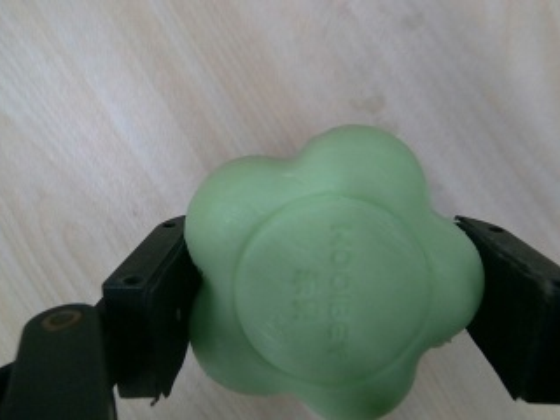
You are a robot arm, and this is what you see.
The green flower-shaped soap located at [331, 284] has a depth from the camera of 0.067 m.
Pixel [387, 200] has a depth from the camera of 0.070 m.
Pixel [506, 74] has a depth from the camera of 0.132 m.
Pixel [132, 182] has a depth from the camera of 0.135 m.
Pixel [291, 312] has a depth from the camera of 0.069 m.
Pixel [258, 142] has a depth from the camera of 0.134 m.
